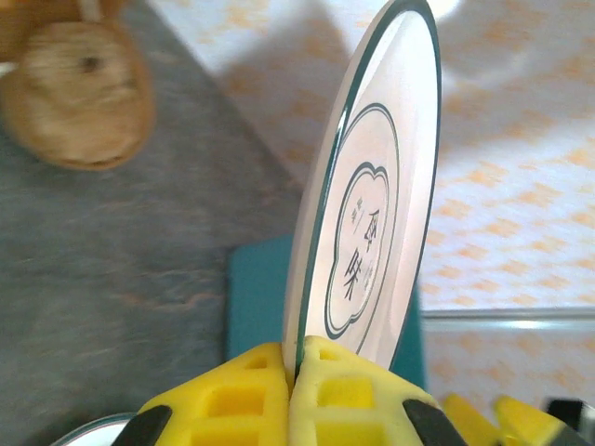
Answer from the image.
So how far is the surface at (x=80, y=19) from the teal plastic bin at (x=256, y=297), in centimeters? Around 30.1 cm.
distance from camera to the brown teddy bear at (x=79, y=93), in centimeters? Roughly 25.6 cm.
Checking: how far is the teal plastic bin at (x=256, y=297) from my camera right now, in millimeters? Maybe 419 mm.
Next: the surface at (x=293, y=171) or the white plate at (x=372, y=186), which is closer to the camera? Closer: the white plate at (x=372, y=186)
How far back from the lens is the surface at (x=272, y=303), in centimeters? The depth is 40.1 cm.
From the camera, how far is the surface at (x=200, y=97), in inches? Estimated at 18.6 in.
